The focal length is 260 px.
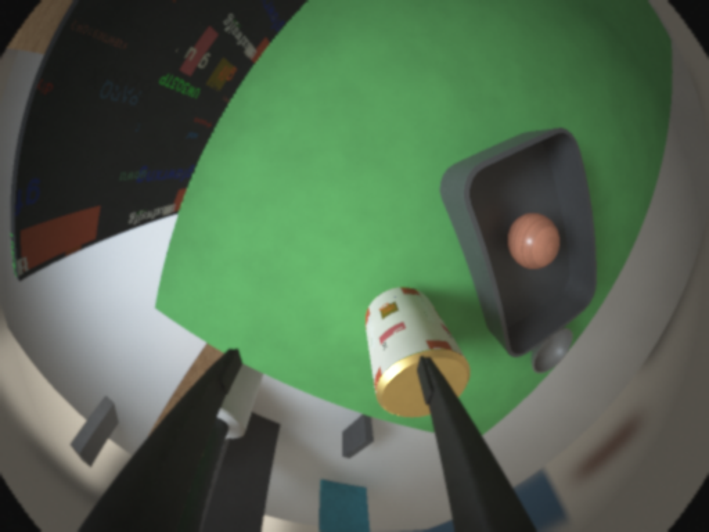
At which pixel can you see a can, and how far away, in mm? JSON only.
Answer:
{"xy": [402, 347], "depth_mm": 171}

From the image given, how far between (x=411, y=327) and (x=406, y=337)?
0.037 ft

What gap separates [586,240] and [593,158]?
0.125m

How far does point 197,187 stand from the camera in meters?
0.213

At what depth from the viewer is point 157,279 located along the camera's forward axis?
104.9 centimetres

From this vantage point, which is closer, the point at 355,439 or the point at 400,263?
the point at 400,263

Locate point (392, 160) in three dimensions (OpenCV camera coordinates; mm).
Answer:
(34, -96, 216)

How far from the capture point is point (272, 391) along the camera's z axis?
131.4 cm

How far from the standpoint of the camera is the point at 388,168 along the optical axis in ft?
0.716

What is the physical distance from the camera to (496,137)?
208mm

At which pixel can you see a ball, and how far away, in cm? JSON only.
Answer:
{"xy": [533, 241], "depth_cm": 19.3}

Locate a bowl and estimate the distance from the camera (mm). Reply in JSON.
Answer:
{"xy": [551, 351], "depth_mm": 303}

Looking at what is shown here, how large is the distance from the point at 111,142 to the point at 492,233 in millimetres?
487

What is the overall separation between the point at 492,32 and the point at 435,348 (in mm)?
322

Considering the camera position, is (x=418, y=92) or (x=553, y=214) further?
(x=553, y=214)

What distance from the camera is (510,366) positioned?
314 millimetres

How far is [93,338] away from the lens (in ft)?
3.887

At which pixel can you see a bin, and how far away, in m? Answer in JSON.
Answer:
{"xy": [496, 207], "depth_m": 0.230}

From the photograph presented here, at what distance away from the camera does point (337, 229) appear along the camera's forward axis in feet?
0.773

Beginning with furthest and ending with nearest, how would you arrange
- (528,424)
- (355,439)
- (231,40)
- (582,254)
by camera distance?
(528,424) > (355,439) > (231,40) > (582,254)

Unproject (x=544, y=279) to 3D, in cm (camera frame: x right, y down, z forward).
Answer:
(24.3, 1.7, 26.3)
